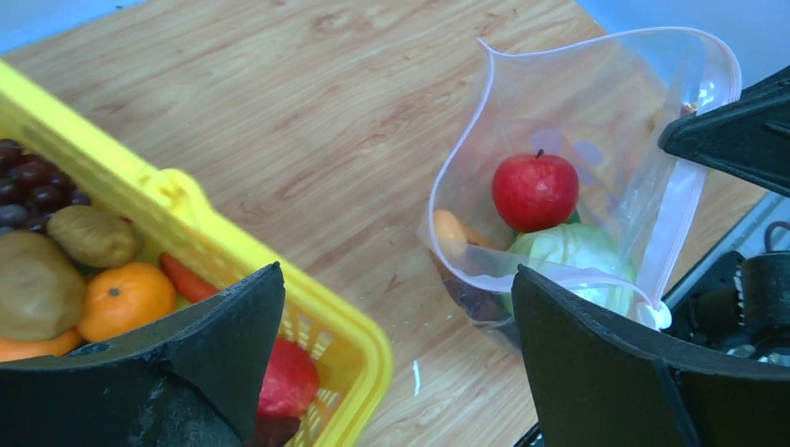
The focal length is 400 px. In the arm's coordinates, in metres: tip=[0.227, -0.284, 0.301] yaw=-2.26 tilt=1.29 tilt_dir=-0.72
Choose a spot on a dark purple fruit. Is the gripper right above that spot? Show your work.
Dark purple fruit: at (45, 196)
Going straight down, the gripper lands at: (371, 352)
Gap right in the picture: about -0.296 m
Gap up in the picture: about 0.118 m
Picture right, in the arm's axes = (cos(yaw), sin(yaw)) = (cos(-2.26), sin(-2.26)) = (-0.636, -0.772)
Picture up, in the arm's axes = (-sin(yaw), cos(yaw)) = (0.772, -0.636)
Move = gap right * picture right + gap up * picture up = -0.296 * (-0.636, -0.772) + 0.118 * (0.772, -0.636) = (0.279, 0.153) m
Target = tip + move = (0.227, -0.284) + (0.279, 0.153) = (0.506, -0.131) m
Length of the move = sqrt(0.279^2 + 0.153^2) = 0.318 m
Lined up (within 0.02 m)? 0.318 >= 0.02, so no
